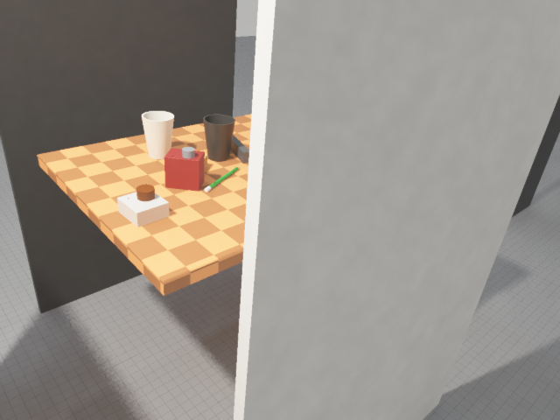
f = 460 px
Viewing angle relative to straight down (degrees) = 60 deg
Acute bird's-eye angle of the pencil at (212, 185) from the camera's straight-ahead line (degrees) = 22 deg
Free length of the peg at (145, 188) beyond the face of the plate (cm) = 2 centimeters
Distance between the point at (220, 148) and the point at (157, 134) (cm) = 14 centimeters
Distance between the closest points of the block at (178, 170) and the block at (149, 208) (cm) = 7 centimeters
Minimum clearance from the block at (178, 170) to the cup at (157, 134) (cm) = 9 centimeters
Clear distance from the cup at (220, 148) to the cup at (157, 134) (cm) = 7 centimeters
